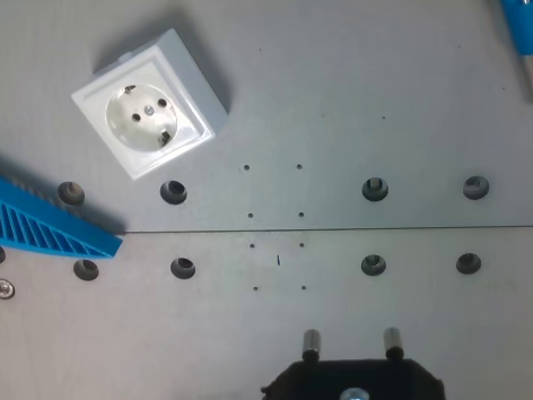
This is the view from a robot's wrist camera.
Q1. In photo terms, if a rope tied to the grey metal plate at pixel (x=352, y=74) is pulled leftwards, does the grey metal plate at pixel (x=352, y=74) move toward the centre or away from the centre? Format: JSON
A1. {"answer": "toward the centre"}

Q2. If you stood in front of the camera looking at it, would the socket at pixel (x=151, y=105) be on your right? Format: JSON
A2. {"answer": "yes"}

